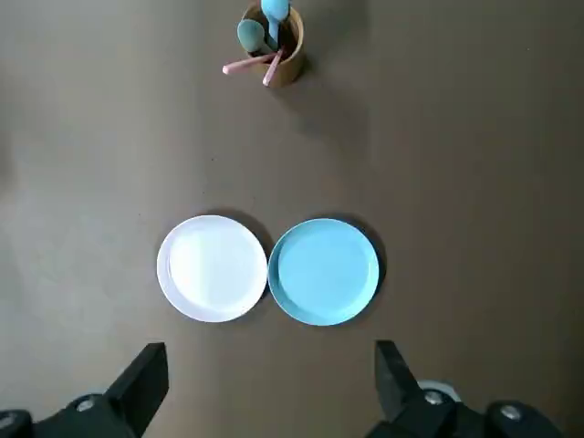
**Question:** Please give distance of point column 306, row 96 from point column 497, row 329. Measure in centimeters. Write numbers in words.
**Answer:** fifty-two centimetres

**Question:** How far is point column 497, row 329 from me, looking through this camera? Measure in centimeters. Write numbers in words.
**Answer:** sixty-one centimetres

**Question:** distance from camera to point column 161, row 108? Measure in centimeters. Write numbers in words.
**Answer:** fifty-six centimetres

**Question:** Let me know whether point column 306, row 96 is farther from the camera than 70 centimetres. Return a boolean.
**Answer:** false

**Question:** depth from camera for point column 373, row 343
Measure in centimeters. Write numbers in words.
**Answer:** sixty-two centimetres

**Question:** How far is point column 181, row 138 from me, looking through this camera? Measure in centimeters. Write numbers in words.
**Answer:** fifty-seven centimetres

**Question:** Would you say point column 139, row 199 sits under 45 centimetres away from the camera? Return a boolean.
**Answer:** false

